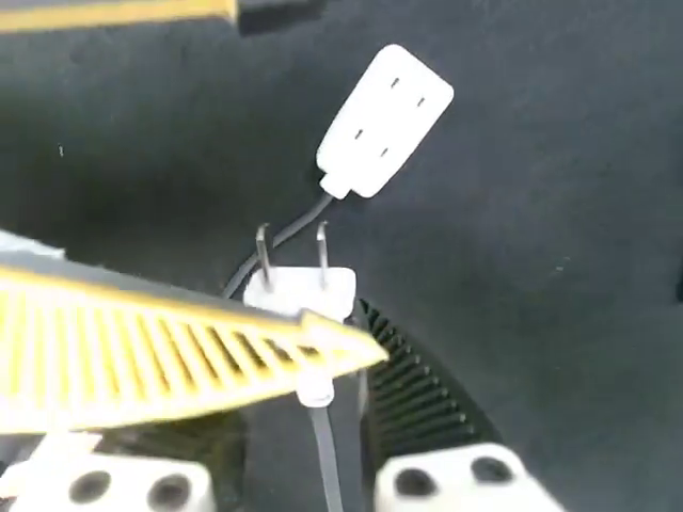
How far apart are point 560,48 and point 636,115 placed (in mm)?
45

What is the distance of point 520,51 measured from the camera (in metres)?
0.192

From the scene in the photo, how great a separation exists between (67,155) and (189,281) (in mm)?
74

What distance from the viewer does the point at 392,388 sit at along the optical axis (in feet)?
0.326

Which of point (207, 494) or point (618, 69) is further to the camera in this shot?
point (618, 69)

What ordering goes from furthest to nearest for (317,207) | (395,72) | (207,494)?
(317,207)
(395,72)
(207,494)

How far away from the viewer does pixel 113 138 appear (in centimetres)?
20.2

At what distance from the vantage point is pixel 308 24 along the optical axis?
186 mm

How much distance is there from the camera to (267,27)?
0.187m

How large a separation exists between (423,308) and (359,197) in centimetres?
6.5

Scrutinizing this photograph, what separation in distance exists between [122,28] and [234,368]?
15.7 centimetres

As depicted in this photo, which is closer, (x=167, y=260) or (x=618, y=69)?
(x=618, y=69)

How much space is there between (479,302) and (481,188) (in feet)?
0.189

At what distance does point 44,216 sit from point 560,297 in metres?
0.241

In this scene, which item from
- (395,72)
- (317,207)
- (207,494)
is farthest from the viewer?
(317,207)

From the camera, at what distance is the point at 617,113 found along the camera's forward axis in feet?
0.662

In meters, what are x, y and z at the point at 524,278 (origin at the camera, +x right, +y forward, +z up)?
(0.090, 0.232, -0.013)

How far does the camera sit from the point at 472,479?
0.075 meters

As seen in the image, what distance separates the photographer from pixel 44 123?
19.9 centimetres

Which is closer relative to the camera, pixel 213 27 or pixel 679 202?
pixel 213 27

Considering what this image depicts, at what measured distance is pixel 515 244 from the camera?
8.85 inches

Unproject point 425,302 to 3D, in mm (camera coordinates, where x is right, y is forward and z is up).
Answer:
(44, 236, -25)

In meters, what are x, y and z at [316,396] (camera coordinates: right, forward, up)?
(-0.005, 0.124, -0.037)
